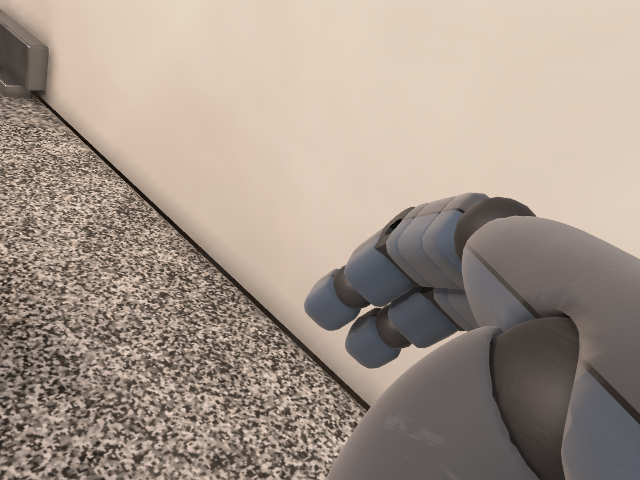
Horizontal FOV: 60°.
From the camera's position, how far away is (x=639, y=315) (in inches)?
2.47

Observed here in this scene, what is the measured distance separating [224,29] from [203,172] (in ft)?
0.64

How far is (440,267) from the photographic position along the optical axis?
129mm

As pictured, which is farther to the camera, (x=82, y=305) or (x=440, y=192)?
(x=82, y=305)

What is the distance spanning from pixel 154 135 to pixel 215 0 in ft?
0.79

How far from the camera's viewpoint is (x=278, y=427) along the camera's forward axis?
1.866 feet

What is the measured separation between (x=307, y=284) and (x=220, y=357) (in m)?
0.13

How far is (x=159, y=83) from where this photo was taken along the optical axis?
0.83 m

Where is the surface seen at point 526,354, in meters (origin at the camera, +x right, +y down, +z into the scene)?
(0.026, 0.014, 0.069)

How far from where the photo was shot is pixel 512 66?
466mm

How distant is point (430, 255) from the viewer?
128mm

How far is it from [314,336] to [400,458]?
616 millimetres

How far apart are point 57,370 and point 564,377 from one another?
0.57 metres

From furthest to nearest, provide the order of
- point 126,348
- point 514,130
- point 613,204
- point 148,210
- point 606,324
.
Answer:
1. point 148,210
2. point 126,348
3. point 514,130
4. point 613,204
5. point 606,324

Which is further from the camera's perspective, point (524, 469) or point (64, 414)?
point (64, 414)

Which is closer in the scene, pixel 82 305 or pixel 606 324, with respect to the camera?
pixel 606 324

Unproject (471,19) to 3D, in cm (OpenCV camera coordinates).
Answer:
(13.3, -19.3, 48.4)

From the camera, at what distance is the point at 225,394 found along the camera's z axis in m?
0.59

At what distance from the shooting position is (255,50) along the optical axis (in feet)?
2.21

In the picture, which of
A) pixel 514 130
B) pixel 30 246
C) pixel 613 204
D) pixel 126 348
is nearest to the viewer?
pixel 613 204

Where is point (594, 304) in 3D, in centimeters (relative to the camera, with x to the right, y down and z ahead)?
(3.4, 0.8, 6.9)

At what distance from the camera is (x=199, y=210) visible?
80.6 centimetres

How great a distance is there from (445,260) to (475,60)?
0.41m
